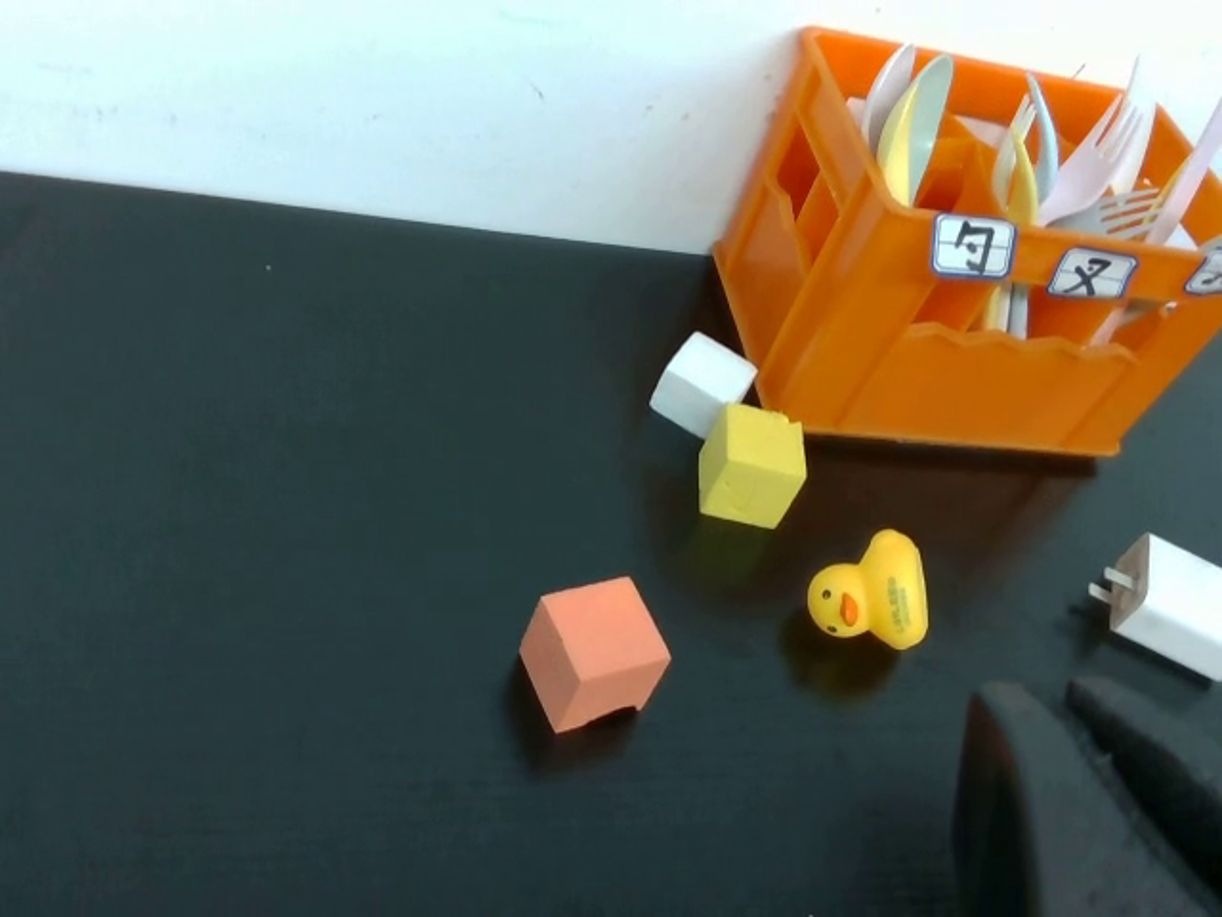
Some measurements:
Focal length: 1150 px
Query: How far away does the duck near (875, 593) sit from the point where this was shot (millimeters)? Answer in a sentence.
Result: The duck near (875, 593) has a depth from the camera of 483 millimeters.
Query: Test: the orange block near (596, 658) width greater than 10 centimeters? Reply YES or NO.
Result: NO.
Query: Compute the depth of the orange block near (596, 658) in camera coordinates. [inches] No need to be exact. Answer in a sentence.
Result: The camera is separated from the orange block near (596, 658) by 16 inches.
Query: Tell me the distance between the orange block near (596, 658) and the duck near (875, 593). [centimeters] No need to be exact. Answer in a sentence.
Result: Measured point to point, the orange block near (596, 658) and the duck near (875, 593) are 14 centimeters apart.
